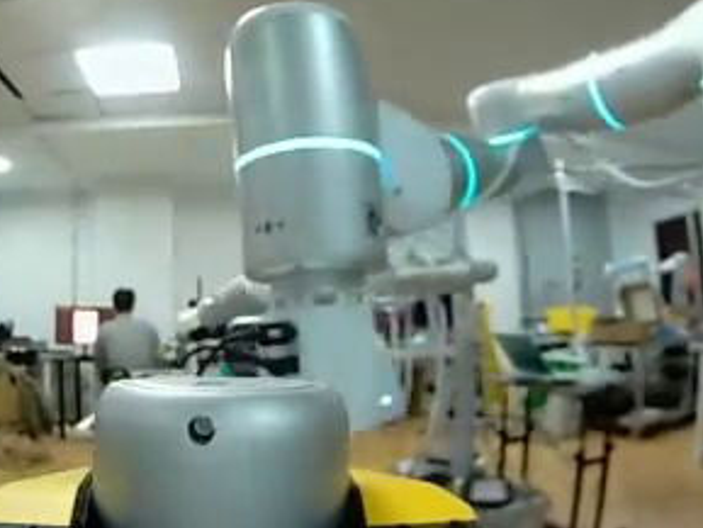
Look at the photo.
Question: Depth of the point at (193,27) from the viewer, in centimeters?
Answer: Approximately 256.8 cm.

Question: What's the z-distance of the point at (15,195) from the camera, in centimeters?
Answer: Estimated at 426.4 cm.

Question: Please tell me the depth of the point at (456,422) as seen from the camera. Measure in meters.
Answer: 2.061 m or so.

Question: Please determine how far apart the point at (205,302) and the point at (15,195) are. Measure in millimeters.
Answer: Best guess: 4023 mm.

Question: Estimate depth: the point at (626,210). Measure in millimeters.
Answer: Around 4742 mm.

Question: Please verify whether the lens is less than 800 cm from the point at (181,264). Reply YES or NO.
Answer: YES

